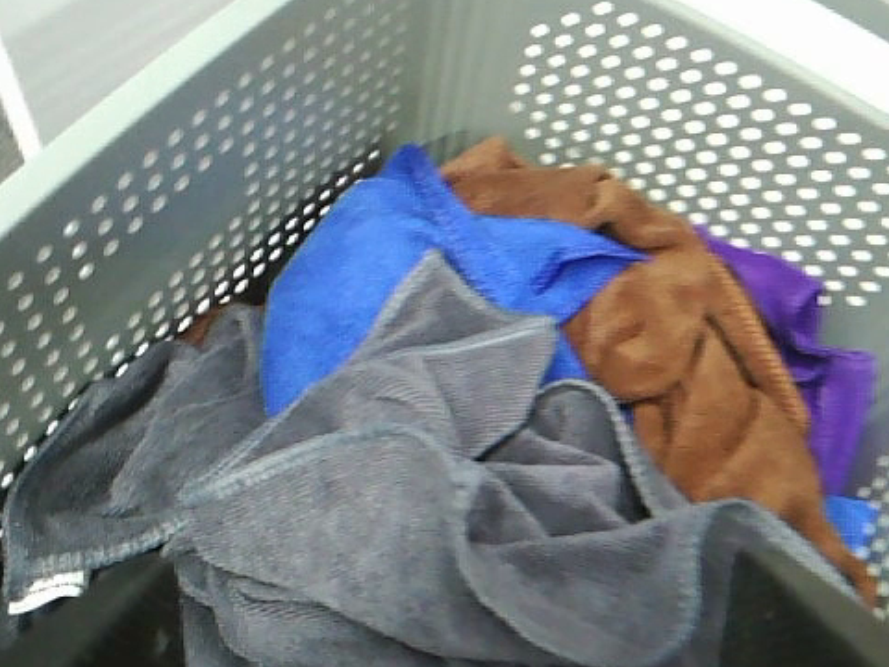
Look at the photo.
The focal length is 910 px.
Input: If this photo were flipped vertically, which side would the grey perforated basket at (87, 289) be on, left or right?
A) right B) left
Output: B
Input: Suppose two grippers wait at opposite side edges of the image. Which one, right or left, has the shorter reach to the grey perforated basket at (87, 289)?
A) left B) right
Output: A
